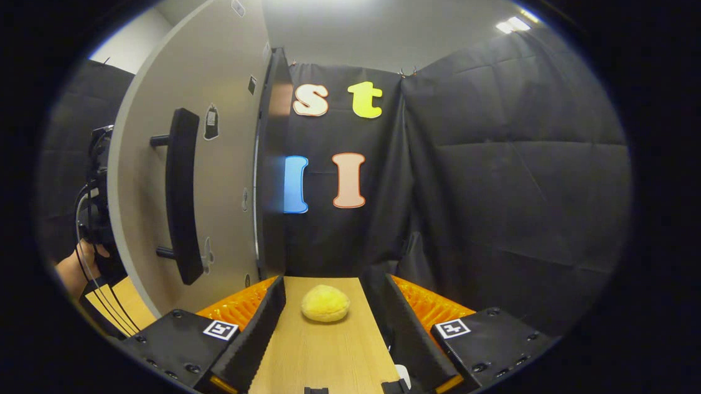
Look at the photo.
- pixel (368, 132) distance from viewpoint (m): 0.965
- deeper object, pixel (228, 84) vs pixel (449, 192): pixel (449, 192)
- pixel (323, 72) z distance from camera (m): 0.923
